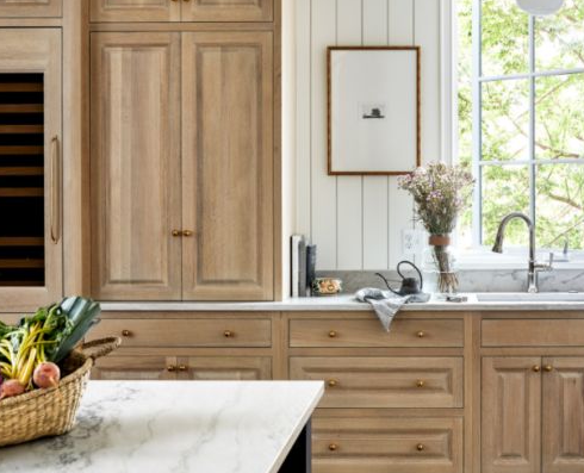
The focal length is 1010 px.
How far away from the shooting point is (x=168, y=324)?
12.9 ft

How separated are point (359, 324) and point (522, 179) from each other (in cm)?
116

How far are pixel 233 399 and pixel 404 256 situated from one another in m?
2.29

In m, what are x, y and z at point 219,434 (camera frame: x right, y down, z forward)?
(-0.13, 0.36, 1.86)

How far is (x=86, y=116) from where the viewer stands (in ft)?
13.1

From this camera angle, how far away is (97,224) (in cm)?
400

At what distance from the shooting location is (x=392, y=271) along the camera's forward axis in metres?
4.40

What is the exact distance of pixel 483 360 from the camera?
12.8 feet

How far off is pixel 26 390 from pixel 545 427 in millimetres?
2623

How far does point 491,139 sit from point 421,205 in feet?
2.00

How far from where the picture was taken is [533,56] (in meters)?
4.48

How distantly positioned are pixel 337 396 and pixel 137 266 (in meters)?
0.94

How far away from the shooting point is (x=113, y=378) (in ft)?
12.9

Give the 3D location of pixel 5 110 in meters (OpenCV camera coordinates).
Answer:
(-1.11, -0.49, 3.92)

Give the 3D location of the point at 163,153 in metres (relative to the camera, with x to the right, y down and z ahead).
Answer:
(-0.50, -0.33, 3.97)

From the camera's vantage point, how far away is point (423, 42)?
4360 millimetres

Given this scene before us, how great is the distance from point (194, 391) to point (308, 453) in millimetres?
291

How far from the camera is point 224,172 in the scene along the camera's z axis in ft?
13.0
